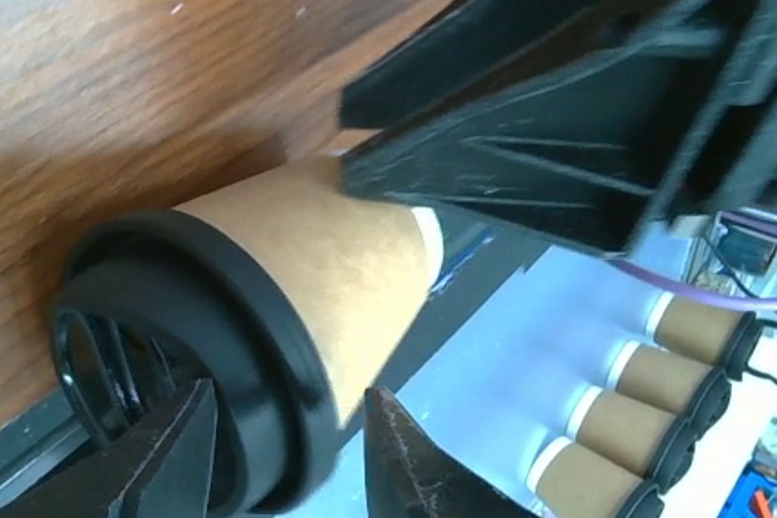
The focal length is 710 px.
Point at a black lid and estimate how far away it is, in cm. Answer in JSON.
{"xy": [162, 293], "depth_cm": 15.9}
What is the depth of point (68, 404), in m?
0.22
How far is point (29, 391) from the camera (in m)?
0.21
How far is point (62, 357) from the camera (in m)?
0.19
